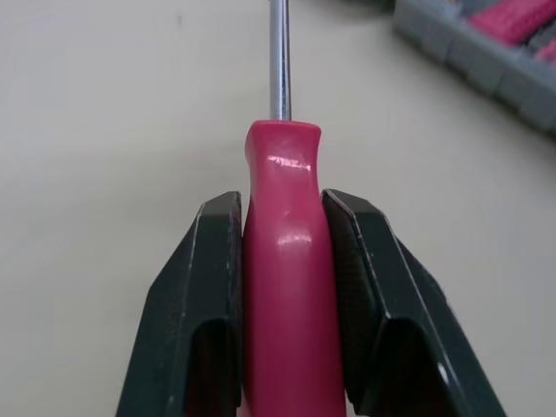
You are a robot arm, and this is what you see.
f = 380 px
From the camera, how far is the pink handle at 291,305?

about 7.0 cm

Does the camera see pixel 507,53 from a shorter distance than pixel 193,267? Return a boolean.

false

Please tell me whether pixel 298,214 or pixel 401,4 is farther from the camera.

pixel 401,4

